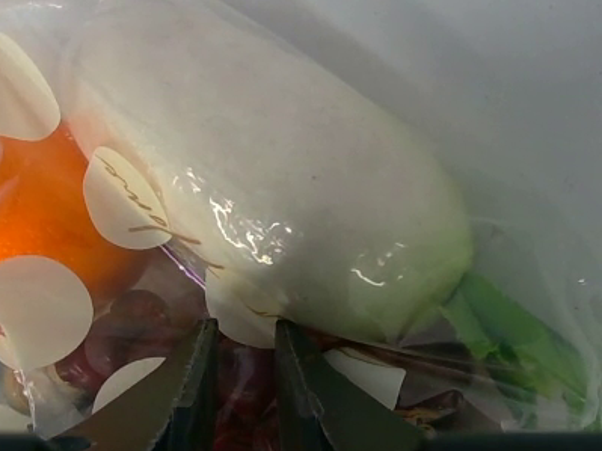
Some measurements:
Query: In image terms, is the orange seen at (x=32, y=213) left of the end effector? Write 1 for yes and 0 for no.
Result: 1
Query: What is the depth value of the orange seen at (x=32, y=213) in cm? Tell me briefly.
Result: The camera is 14.7 centimetres from the orange seen at (x=32, y=213).
